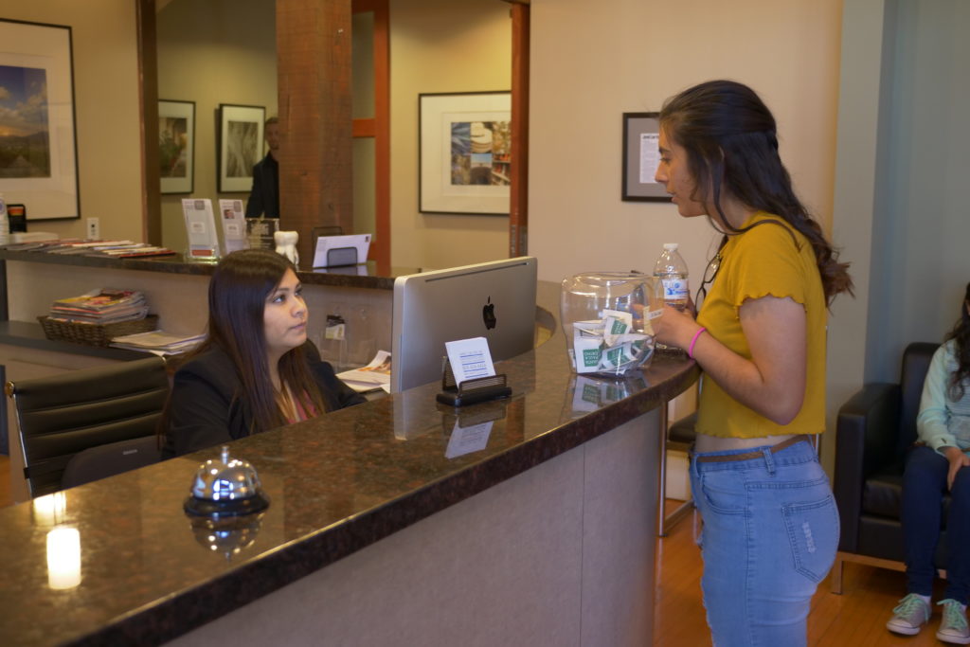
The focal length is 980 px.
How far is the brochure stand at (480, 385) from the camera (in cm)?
175.4
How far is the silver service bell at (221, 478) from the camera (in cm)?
112.2
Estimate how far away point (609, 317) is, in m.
1.992
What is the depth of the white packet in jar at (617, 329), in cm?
195.1
